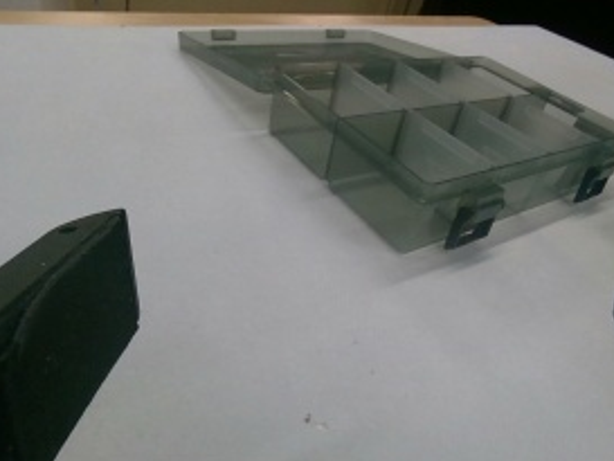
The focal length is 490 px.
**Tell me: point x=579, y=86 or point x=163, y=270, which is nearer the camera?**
point x=163, y=270

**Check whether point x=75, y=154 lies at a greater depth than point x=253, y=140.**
No

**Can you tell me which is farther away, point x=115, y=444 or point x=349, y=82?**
point x=349, y=82

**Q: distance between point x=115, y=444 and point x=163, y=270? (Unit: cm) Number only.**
7.2

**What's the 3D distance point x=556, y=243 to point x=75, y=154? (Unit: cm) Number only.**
26.0

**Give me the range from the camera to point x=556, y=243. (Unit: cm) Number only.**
26.4

